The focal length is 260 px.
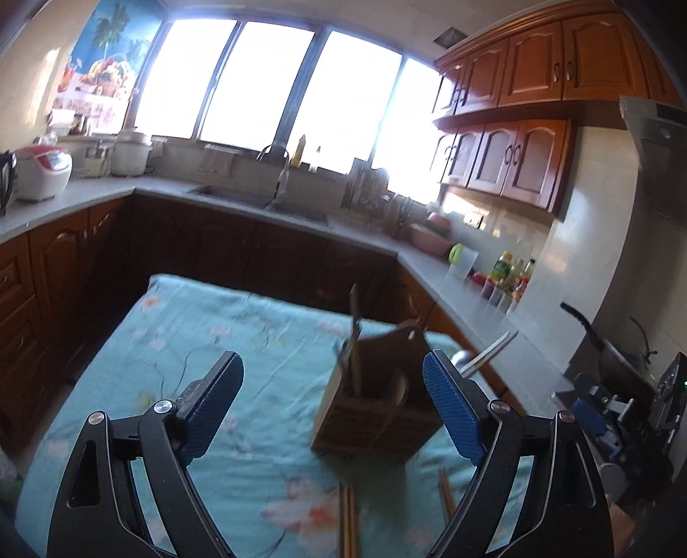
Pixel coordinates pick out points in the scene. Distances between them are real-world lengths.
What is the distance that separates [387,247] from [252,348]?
1061mm

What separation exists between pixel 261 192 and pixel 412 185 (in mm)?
1129

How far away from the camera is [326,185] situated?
1.646 meters

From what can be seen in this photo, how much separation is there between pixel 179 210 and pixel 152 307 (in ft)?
2.905

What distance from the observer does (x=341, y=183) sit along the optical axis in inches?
65.05

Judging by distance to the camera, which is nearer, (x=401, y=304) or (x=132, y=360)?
(x=132, y=360)

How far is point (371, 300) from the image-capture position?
1412mm

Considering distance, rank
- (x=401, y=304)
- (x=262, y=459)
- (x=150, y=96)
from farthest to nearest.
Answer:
(x=150, y=96) > (x=401, y=304) > (x=262, y=459)

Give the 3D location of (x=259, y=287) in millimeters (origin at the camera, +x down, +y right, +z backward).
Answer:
(28, -366, -1322)

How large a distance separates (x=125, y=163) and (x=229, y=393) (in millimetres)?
1777

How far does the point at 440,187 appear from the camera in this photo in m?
1.912

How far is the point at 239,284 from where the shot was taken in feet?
4.281

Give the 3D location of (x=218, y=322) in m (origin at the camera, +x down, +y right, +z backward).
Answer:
(0.077, -0.210, -0.463)

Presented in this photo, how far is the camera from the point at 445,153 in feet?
4.874

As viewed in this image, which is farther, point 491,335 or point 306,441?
point 491,335

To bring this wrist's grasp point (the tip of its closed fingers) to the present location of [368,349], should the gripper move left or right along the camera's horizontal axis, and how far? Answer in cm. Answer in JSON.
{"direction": "right", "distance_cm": 4.3}

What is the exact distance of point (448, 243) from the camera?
157.5 centimetres

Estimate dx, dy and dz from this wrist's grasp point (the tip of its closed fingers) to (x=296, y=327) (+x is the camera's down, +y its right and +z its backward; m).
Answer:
(0.059, -0.070, -0.408)

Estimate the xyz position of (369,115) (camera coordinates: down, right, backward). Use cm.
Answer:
(-123.2, 28.4, -167.1)

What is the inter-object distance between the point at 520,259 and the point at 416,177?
1.106 meters

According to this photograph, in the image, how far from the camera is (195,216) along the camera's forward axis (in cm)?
113.4

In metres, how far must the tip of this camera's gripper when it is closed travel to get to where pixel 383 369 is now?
0.190

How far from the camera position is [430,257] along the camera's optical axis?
1.510 m

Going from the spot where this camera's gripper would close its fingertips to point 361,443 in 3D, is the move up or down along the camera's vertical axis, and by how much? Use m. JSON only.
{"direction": "down", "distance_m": 0.164}

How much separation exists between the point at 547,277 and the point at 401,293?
647mm

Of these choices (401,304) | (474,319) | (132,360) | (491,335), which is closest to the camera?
(132,360)

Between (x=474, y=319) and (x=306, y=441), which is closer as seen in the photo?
(x=306, y=441)
